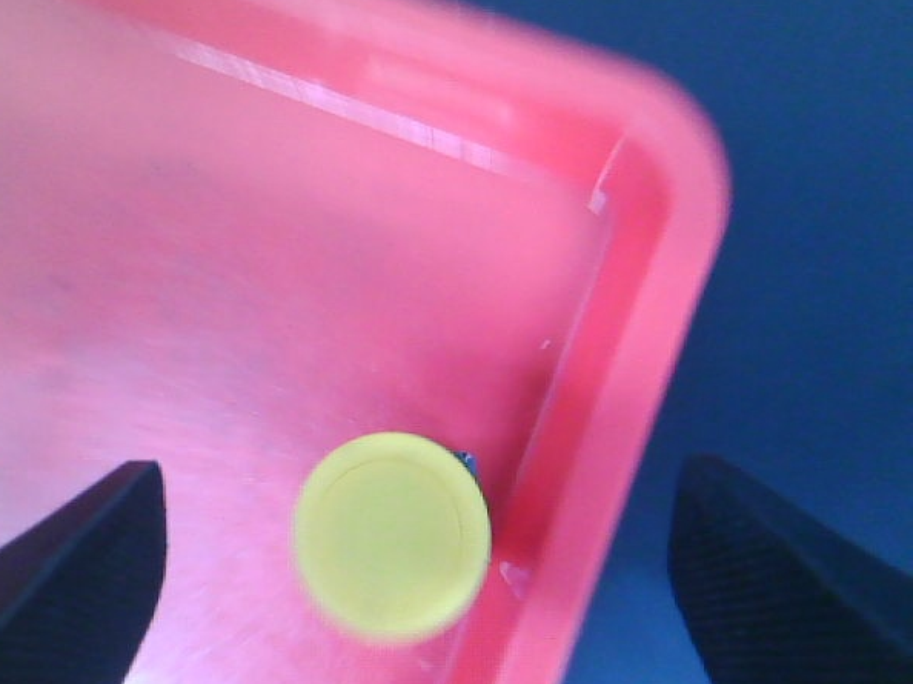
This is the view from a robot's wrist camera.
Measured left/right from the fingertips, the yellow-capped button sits 0.005 m left.
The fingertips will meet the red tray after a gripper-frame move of 0.050 m left, 0.014 m up and 0.137 m forward.
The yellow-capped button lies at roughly 0.144 m from the camera.
